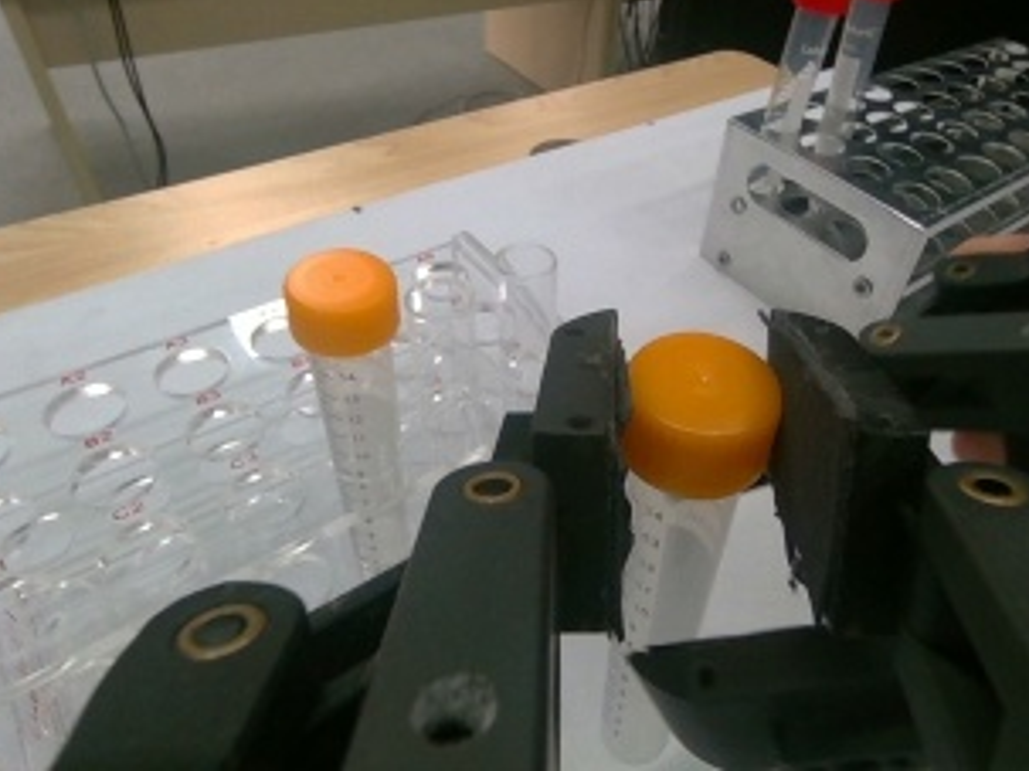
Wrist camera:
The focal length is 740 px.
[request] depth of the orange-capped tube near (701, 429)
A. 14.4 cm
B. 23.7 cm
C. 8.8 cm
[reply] C
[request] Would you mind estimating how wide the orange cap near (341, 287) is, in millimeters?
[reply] 19 mm
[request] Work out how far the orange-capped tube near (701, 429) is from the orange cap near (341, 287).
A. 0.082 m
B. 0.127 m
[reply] A
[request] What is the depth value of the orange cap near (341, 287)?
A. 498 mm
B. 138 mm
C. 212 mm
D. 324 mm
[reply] B
